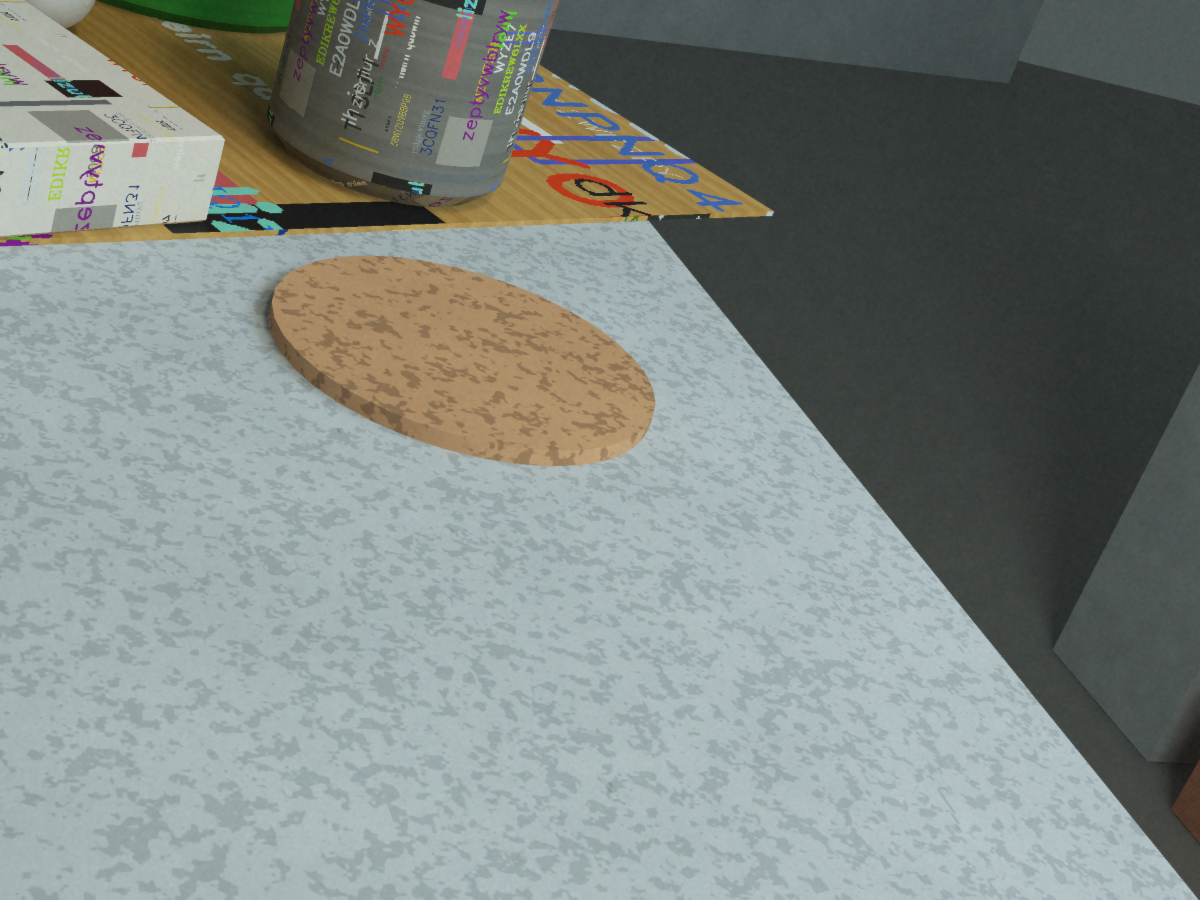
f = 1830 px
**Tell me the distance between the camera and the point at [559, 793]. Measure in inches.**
11.9

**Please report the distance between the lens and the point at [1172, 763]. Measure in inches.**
90.9

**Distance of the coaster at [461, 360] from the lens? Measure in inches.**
16.8

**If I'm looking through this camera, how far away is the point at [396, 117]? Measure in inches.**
19.3

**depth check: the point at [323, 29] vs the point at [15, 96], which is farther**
point at [323, 29]

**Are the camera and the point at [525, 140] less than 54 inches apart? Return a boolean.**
true

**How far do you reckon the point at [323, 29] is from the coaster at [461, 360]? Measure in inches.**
4.7

